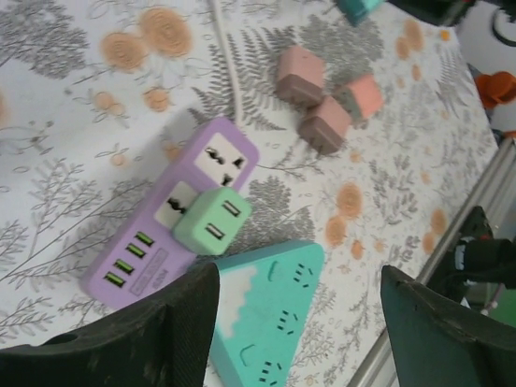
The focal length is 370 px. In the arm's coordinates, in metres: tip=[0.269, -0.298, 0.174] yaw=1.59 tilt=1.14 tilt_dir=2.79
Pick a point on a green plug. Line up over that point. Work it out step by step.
Green plug: pixel (210, 223)
Spot straight below the gripper: (167, 273)
Gap right in the picture ≈ 0.000 m
Gap up in the picture ≈ 0.029 m
Picture right, in the arm's axes = (cos(yaw), sin(yaw)) = (cos(1.59), sin(1.59)) = (-0.019, 1.000)
Picture up, in the arm's axes = (-sin(yaw), cos(yaw)) = (-1.000, -0.019)
Move = gap right × picture right + gap up × picture up = 0.000 × (-0.019, 1.000) + 0.029 × (-1.000, -0.019) = (-0.029, -0.001) m
Target = tip + move = (0.269, -0.298) + (-0.029, -0.001) = (0.240, -0.299) m
Length of the move = √((-0.029)² + (-0.001)²) = 0.029 m
Lined up before the move (within 0.02 m)? 0.029 ≥ 0.02, so no
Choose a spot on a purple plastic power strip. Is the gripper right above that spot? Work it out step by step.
Purple plastic power strip: pixel (142, 259)
Spot straight below the gripper: (167, 273)
Gap right in the picture ≈ -0.027 m
Gap up in the picture ≈ 0.009 m
Picture right, in the arm's axes = (cos(yaw), sin(yaw)) = (cos(1.59), sin(1.59)) = (-0.019, 1.000)
Picture up, in the arm's axes = (-sin(yaw), cos(yaw)) = (-1.000, -0.019)
Move = gap right × picture right + gap up × picture up = -0.027 × (-0.019, 1.000) + 0.009 × (-1.000, -0.019) = (-0.008, -0.027) m
Target = tip + move = (0.269, -0.298) + (-0.008, -0.027) = (0.261, -0.325) m
Length of the move = √((-0.008)² + (-0.027)²) = 0.028 m
Lined up (within 0.02 m)? 0.028 ≥ 0.02, so no
